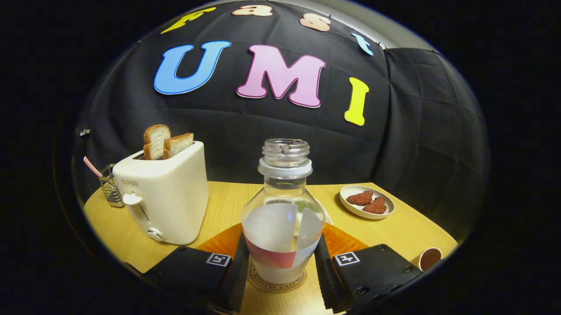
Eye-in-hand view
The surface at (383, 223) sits 30.4 cm from the camera.
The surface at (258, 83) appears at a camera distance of 45.5 cm.
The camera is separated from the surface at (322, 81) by 54.5 cm.
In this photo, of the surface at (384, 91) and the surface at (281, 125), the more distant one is the surface at (384, 91).
